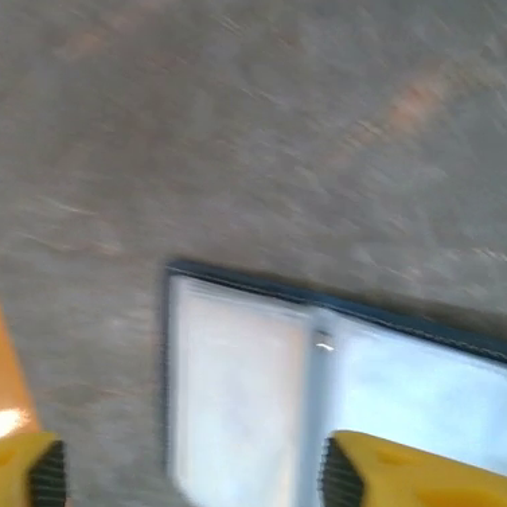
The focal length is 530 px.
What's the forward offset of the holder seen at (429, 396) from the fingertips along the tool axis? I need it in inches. About 1.9 inches
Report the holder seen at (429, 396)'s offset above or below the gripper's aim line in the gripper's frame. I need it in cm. Down 2.8 centimetres
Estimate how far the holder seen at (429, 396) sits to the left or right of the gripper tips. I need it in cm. Right 6.7 centimetres
